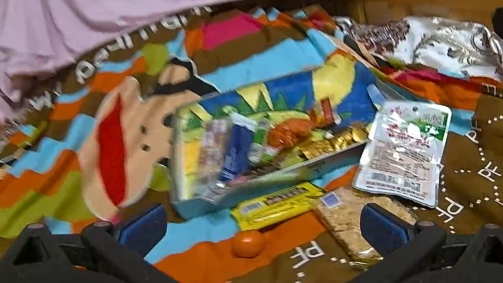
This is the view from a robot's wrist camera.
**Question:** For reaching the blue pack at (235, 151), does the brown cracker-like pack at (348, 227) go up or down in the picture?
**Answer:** up

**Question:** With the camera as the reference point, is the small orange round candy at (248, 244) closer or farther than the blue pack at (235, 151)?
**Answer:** closer

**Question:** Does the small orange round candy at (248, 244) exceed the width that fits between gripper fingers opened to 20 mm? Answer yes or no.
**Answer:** Yes.

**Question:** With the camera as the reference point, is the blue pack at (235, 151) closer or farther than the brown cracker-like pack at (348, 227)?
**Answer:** farther

